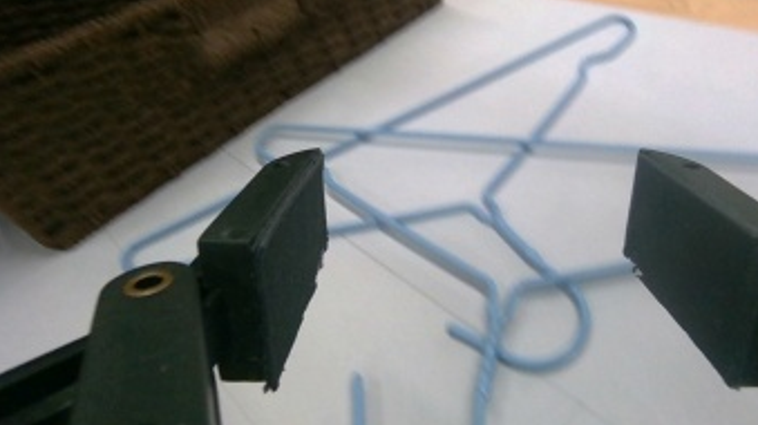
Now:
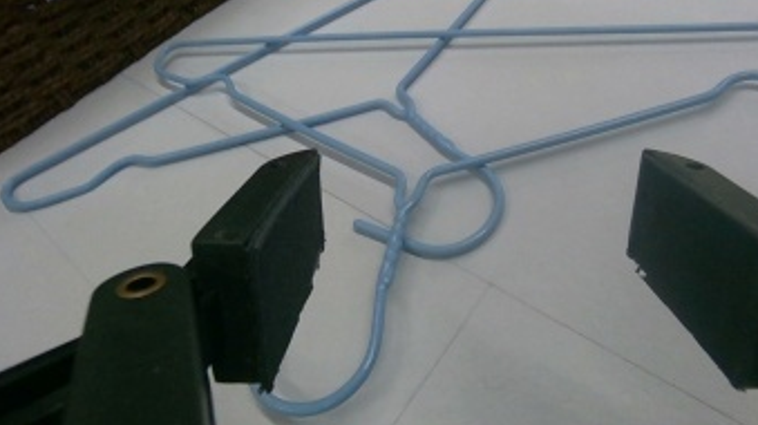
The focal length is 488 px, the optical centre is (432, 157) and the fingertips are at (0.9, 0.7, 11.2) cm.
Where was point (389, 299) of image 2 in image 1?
[487, 410]
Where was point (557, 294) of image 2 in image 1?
[645, 421]
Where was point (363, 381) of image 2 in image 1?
out of view
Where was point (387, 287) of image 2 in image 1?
[486, 400]
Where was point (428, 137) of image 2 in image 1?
[515, 247]
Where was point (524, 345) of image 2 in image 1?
out of view
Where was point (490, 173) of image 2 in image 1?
[576, 290]
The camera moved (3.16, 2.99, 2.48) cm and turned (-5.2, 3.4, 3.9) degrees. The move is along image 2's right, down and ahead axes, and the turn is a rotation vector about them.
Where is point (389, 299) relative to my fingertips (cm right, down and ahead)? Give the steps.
Same point in image 1: (487, 410)
Lens distortion: small
Corrected for the turn = (487, 410) rotated by (5.2, -3.4, -3.9) degrees = (471, 352)
Shift in x = 471 - 389 = 82 px
Pixels from centre = 471 - 432 = 39 px
Depth = (focal length * move right - pixels from centre * move ahead) / shift = (488 * 3.16 - 39 * 2.48) / 82 = (1542.08 - 96.72) / 82 = 1445.36 / 82 = 17.6 cm
Right of the camera = (x - centre x) * depth / focal length = (389 - 432) * 17.6 / 488 = -1.6 cm
Down from the camera = (y - centre y) * depth / focal length = (299 - 157) * 17.6 / 488 = 5.1 cm
Offset = (right, down, depth) - fingertips = (-1.6, 5.1, 17.6) - (0.9, 0.7, 11.2) = (-2.5, 4.4, 6.4) cm
Is that point where the fingertips would close? no
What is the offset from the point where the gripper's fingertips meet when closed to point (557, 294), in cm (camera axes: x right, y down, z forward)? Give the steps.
Same point in image 1: (645, 421)
Lens distortion: small
Corrected for the turn = (645, 421) rotated by (5.2, -3.4, -3.9) degrees = (618, 348)
Shift in x = 618 - 557 = 61 px
Pixels from centre = 618 - 432 = 186 px
Depth = (focal length * move right - pixels from centre * move ahead) / shift = (488 * 3.16 - 186 * 2.48) / 61 = (1542.08 - 461.28) / 61 = 1080.8 / 61 = 17.7 cm
Right of the camera = (x - centre x) * depth / focal length = (557 - 432) * 17.7 / 488 = 4.5 cm
Down from the camera = (y - centre y) * depth / focal length = (294 - 157) * 17.7 / 488 = 5.0 cm
Offset = (right, down, depth) - fingertips = (4.5, 5.0, 17.7) - (0.9, 0.7, 11.2) = (3.6, 4.3, 6.5) cm
Is that point where the fingertips would close? no
